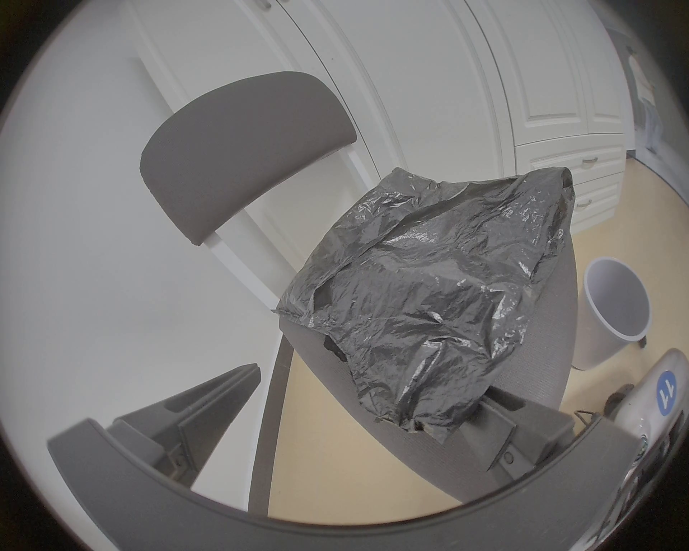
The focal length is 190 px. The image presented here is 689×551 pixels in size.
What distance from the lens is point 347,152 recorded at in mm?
366

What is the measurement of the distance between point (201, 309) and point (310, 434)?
1.828 ft

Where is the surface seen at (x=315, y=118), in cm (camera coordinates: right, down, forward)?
(-5.3, -29.6, 27.9)

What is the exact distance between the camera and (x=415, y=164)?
16.12 inches

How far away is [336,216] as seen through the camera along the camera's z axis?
1.736ft

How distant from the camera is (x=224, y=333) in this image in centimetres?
54.9

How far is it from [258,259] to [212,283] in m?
0.181

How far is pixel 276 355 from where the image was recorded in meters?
0.724

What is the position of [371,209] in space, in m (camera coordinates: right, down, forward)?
(0.046, -0.112, 0.296)

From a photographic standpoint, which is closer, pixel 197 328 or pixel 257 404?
pixel 197 328

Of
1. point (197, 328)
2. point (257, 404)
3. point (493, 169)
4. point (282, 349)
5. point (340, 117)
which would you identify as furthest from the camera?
point (282, 349)

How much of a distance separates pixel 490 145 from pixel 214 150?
608 millimetres

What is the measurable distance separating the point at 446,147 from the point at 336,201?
0.326 m

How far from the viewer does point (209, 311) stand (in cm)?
52.3

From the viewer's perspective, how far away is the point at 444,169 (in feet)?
1.337

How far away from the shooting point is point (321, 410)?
56.8cm

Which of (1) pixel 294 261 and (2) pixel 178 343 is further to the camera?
(1) pixel 294 261

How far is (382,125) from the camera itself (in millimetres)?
352

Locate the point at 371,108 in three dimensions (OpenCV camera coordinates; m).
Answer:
(0.063, -0.381, 0.326)

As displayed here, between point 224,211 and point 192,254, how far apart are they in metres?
0.386

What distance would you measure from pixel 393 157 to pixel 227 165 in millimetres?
372

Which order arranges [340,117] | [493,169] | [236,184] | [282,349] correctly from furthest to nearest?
[282,349] → [493,169] → [340,117] → [236,184]

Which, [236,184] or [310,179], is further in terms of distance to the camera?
[310,179]
